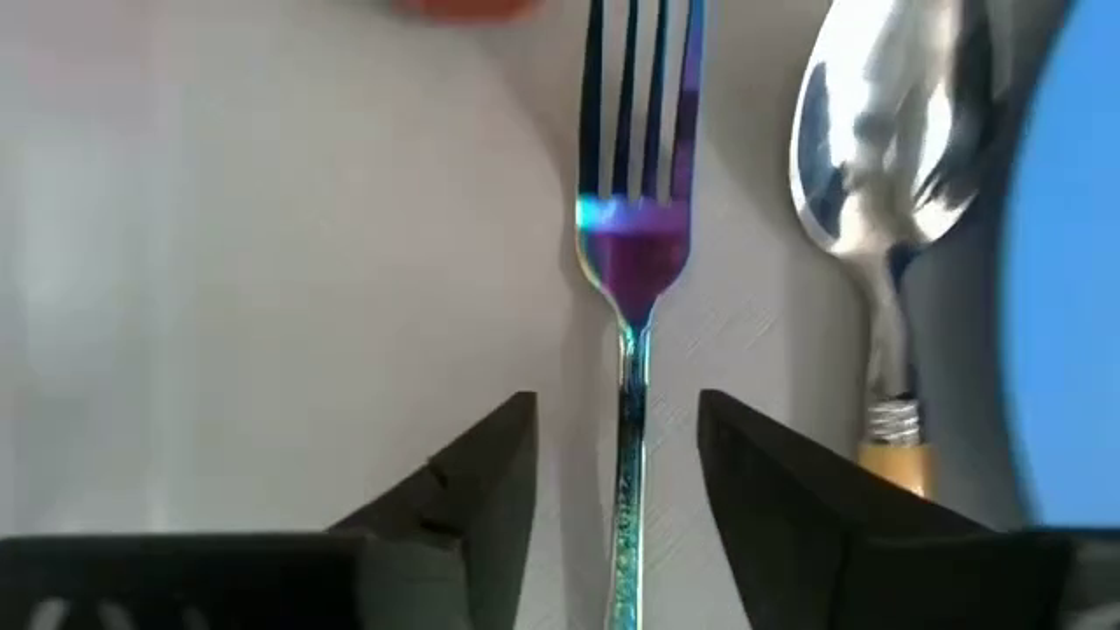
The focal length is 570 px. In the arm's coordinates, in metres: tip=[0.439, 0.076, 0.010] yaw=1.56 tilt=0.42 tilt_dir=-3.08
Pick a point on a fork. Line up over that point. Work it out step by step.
Fork: at (634, 263)
Spot straight below the gripper: (624, 406)
Error right in the picture ≈ 0.002 m
Error up in the picture ≈ 0.029 m
Picture right, in the arm's axes = (cos(yaw), sin(yaw)) = (cos(1.56), sin(1.56)) = (0.011, 1.000)
Picture up, in the arm's axes = (-sin(yaw), cos(yaw)) = (-1.000, 0.011)
Move = error right * picture right + error up * picture up = 0.002 * (0.011, 1.000) + 0.029 * (-1.000, 0.011) = (-0.029, 0.002) m
Target = tip + move = (0.439, 0.076) + (-0.029, 0.002) = (0.410, 0.078) m
Distance to move = sqrt((-0.029)^2 + 0.002^2) = 0.029 m
Already lined up (within 0.02 m)? 0.029 >= 0.02, so no
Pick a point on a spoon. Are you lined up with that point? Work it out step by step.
Spoon: at (884, 158)
Spot straight below the gripper: (624, 406)
Error right in the picture ≈ 0.051 m
Error up in the picture ≈ 0.050 m
Picture right, in the arm's axes = (cos(yaw), sin(yaw)) = (cos(1.56), sin(1.56)) = (0.011, 1.000)
Picture up, in the arm's axes = (-sin(yaw), cos(yaw)) = (-1.000, 0.011)
Move = error right * picture right + error up * picture up = 0.051 * (0.011, 1.000) + 0.050 * (-1.000, 0.011) = (-0.049, 0.052) m
Target = tip + move = (0.439, 0.076) + (-0.049, 0.052) = (0.390, 0.128) m
Distance to move = sqrt((-0.049)^2 + 0.052^2) = 0.071 m
Lined up (within 0.02 m)? 0.071 >= 0.02, so no
